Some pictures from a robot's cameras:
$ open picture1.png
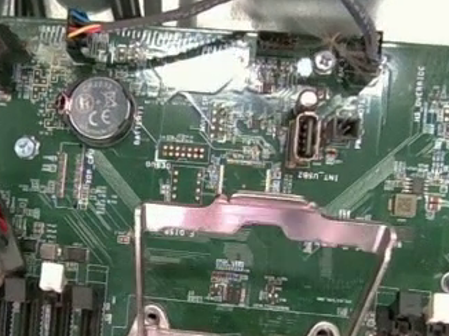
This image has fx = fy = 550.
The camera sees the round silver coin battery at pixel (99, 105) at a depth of 170 millimeters.
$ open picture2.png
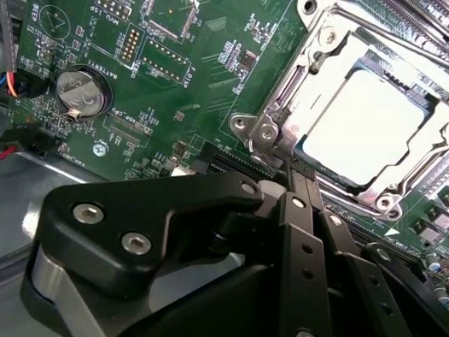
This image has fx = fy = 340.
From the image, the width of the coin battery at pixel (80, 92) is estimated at 23 millimeters.
